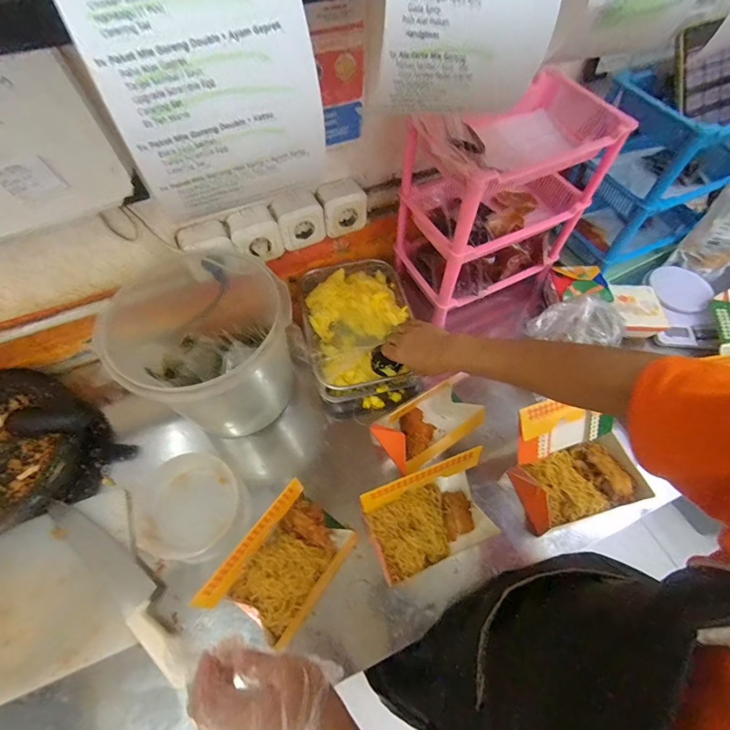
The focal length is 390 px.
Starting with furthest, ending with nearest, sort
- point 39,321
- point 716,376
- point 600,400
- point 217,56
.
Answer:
1. point 39,321
2. point 600,400
3. point 716,376
4. point 217,56

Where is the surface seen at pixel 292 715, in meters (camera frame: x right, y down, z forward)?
(-0.066, 0.318, 0.350)

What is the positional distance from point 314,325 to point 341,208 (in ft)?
0.73

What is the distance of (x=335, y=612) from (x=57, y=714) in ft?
1.23

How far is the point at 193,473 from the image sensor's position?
0.65m

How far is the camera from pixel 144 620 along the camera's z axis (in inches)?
21.09

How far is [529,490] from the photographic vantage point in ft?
2.05

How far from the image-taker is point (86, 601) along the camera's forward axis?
0.56 m

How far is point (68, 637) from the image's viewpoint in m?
0.54

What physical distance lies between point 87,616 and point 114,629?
4.6 cm

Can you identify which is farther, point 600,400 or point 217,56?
point 600,400

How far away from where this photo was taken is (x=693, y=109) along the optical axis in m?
0.64

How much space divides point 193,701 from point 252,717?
53 mm

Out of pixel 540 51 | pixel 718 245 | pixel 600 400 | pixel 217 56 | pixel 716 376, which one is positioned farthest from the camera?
pixel 718 245

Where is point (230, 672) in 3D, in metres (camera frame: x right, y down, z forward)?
(-0.123, 0.282, 0.353)

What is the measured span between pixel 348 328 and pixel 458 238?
0.950 feet

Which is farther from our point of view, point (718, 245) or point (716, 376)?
point (718, 245)

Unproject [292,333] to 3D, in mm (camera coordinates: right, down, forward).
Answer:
(-133, -59, 705)

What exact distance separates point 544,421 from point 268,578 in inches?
17.80

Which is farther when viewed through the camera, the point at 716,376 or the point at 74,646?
the point at 74,646

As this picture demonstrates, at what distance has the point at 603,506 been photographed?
578 millimetres

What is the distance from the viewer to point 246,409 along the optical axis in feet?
2.27

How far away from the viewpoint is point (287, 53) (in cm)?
15.0
